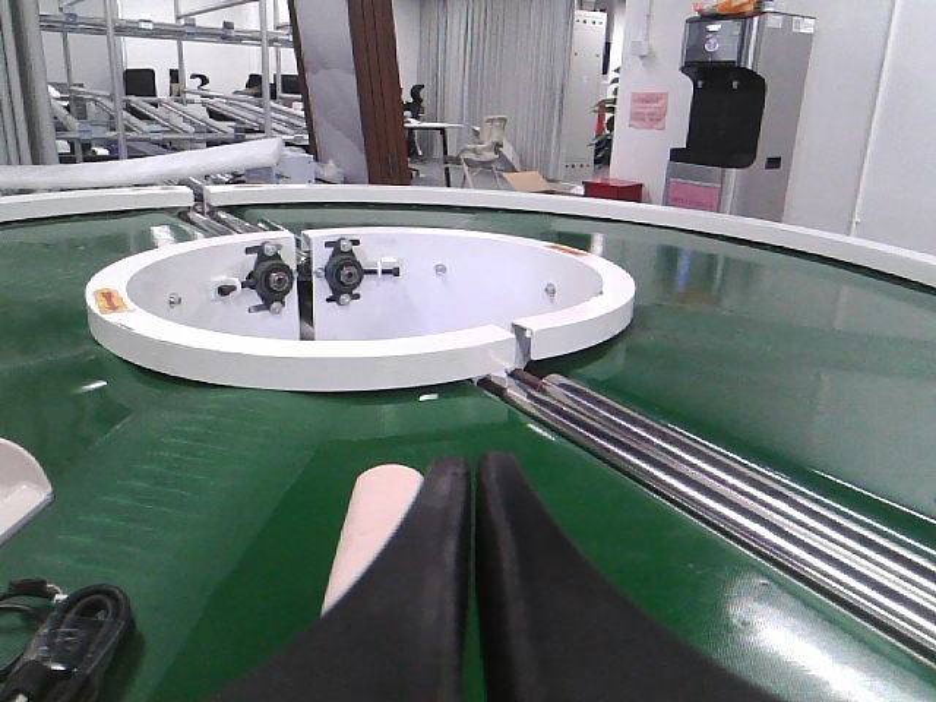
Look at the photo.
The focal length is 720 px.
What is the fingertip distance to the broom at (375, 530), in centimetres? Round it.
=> 24 cm
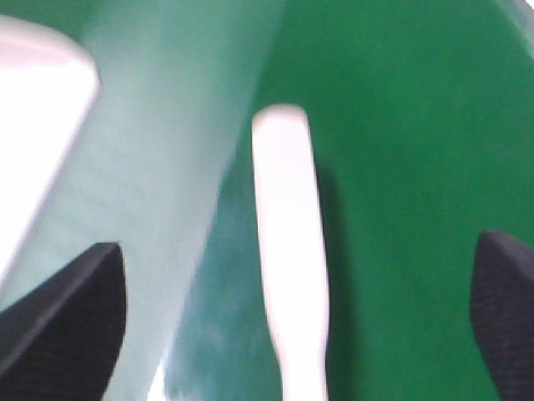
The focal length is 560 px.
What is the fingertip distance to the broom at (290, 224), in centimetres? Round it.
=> 22 cm
